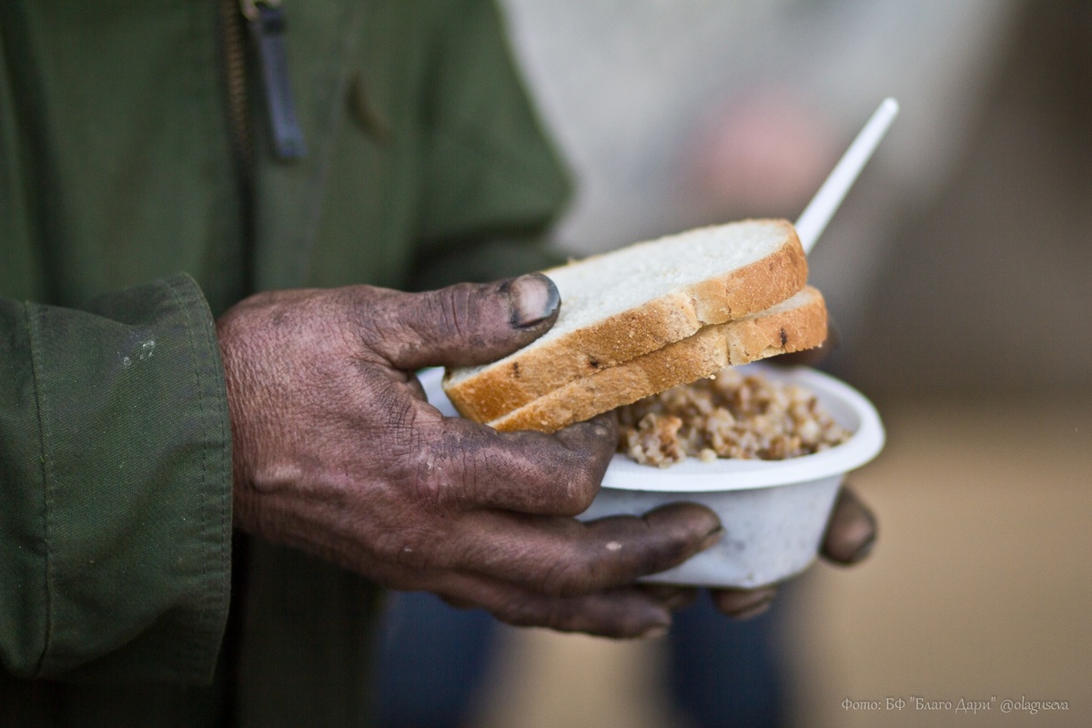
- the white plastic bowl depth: 37.7 centimeters
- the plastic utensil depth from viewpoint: 42.9 centimeters
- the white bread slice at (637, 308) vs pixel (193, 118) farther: Pixel (193, 118)
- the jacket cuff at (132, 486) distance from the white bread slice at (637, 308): 14.3 centimeters
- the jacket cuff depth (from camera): 33.0 centimeters
